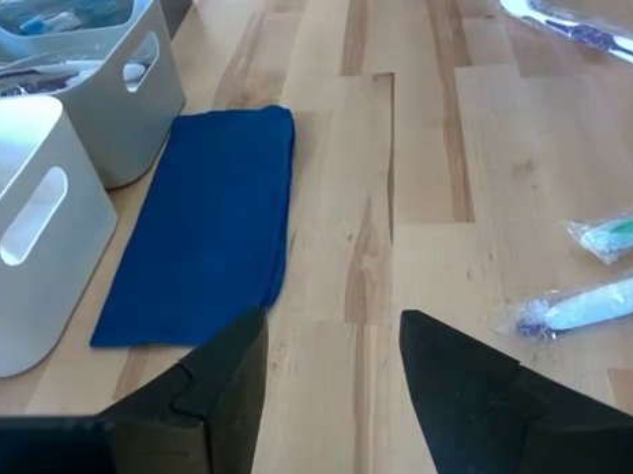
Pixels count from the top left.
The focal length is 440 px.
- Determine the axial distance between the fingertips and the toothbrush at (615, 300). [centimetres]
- Something like 7.5 centimetres.
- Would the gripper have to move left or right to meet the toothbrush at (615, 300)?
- Right, as far as I can tell.
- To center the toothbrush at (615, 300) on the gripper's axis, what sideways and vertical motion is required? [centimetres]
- You'd move 12.9 centimetres right and 3.1 centimetres down.
